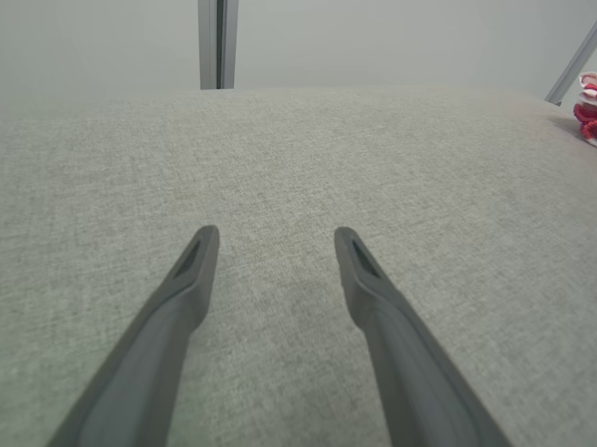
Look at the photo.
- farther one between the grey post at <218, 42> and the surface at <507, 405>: The grey post at <218, 42>.
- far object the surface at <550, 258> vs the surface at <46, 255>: The surface at <550, 258>.
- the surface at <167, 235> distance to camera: 0.121 meters.
